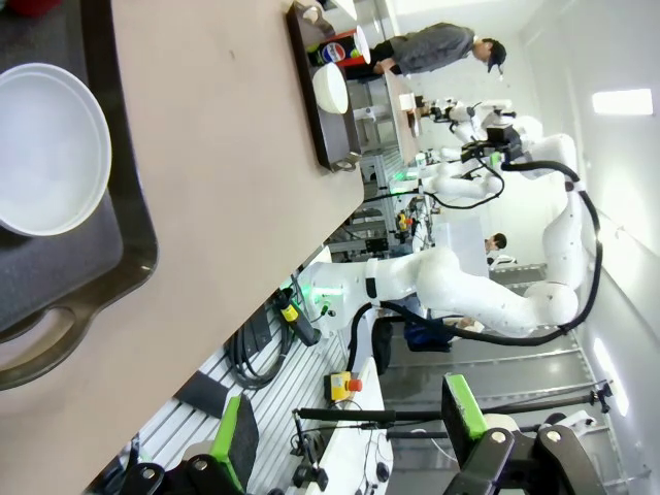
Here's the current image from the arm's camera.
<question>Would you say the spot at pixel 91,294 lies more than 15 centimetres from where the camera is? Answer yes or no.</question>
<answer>Yes</answer>
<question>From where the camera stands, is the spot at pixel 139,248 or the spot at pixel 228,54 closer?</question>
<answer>The spot at pixel 139,248</answer>
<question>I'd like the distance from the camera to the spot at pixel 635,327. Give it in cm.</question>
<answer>234.2 centimetres</answer>
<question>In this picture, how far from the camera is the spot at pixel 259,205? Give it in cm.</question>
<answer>57.6 centimetres</answer>
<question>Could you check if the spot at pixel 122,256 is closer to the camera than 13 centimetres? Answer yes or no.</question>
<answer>No</answer>
